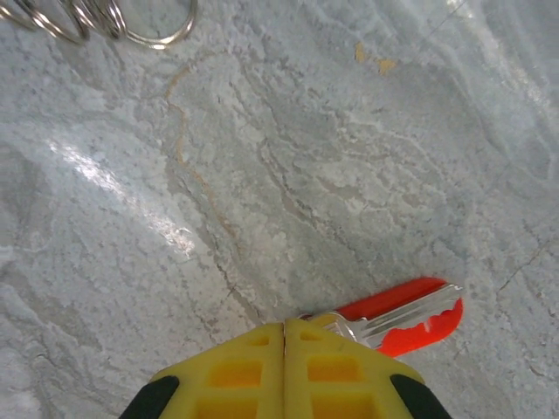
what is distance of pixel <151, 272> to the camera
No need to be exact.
That's 10cm.

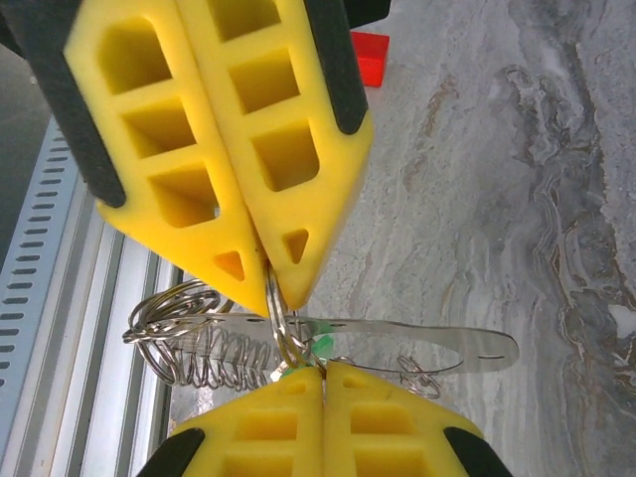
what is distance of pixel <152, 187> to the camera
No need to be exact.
That's 7cm.

